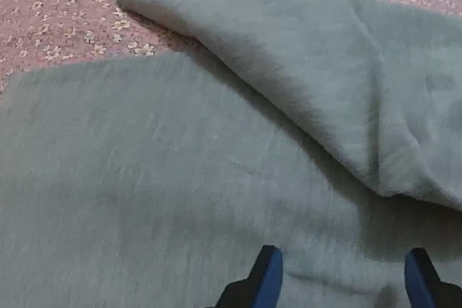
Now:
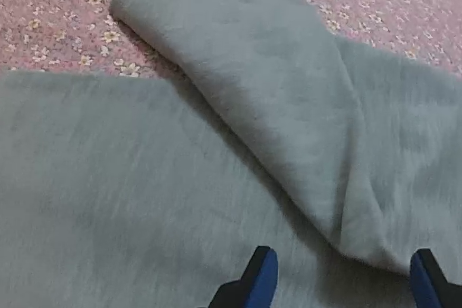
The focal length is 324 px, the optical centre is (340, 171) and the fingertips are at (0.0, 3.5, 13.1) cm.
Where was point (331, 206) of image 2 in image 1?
[364, 148]
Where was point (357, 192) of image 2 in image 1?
[390, 128]
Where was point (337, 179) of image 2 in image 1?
[366, 122]
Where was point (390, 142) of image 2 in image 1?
[416, 84]
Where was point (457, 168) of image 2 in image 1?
out of view
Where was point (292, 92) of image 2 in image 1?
[309, 45]
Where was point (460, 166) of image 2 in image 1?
out of view
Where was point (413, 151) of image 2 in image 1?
[442, 90]
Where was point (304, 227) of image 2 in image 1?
[339, 176]
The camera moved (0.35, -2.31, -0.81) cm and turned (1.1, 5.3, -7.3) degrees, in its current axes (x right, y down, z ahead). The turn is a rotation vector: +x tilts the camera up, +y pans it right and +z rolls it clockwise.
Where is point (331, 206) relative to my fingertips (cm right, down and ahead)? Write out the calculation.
Same point in image 1: (364, 148)
Lens distortion: small
With the camera's turn undone = (364, 148) rotated by (-1.1, -5.3, 7.3) degrees = (336, 156)
Parallax in y = 156 - 206 = -50 px
Pixels from centre = 156 - 171 = -15 px
Depth = (focal length × move down - pixels from centre × move ahead) / parallax = (324 × (-2.31) - (-15) × (-0.81)) / (-50) = (-748.44 - 12.15) / (-50) = -760.59 / (-50) = 15.2 cm
Right of the camera = (x - centre x) × depth / focal length = (331 - 340) × 15.2 / 324 = -0.4 cm
Down from the camera = (y - centre y) × depth / focal length = (206 - 171) × 15.2 / 324 = 1.6 cm
Offset = (right, down, depth) - fingertips = (-0.4, 1.6, 15.2) - (0.0, 3.5, 13.1) = (-0.4, -1.9, 2.1) cm
Between the fingers? no
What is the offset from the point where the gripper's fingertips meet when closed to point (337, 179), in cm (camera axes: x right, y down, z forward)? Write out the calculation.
Same point in image 1: (366, 122)
Lens distortion: small
With the camera's turn undone = (366, 122) rotated by (-1.1, -5.3, 7.3) degrees = (342, 130)
Parallax in y = 130 - 179 = -49 px
Pixels from centre = 130 - 171 = -41 px
Depth = (focal length × move down - pixels from centre × move ahead) / parallax = (324 × (-2.31) - (-41) × (-0.81)) / (-49) = (-748.44 - 33.21) / (-49) = -781.65 / (-49) = 16.0 cm
Right of the camera = (x - centre x) × depth / focal length = (337 - 340) × 16.0 / 324 = -0.1 cm
Down from the camera = (y - centre y) × depth / focal length = (179 - 171) × 16.0 / 324 = 0.4 cm
Offset = (right, down, depth) - fingertips = (-0.1, 0.4, 16.0) - (0.0, 3.5, 13.1) = (-0.1, -3.1, 2.9) cm
Between the fingers? no
